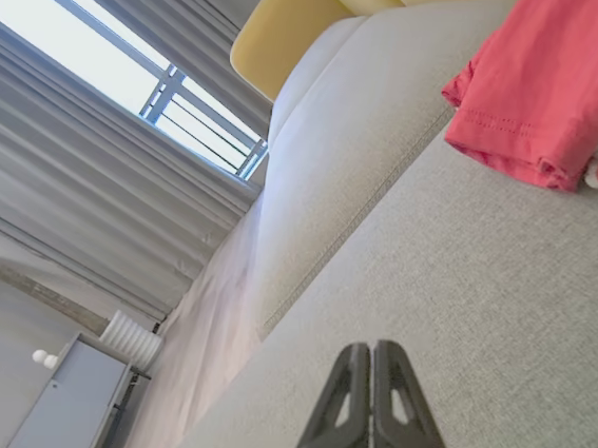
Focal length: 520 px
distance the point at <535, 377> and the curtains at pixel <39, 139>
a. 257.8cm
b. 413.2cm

b

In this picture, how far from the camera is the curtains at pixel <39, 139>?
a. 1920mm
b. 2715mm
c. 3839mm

c

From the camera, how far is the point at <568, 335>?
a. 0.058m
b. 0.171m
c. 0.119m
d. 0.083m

b

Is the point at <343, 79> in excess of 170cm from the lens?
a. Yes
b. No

b

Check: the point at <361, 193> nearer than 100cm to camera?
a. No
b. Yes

b

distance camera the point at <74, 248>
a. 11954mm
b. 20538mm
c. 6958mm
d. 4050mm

d

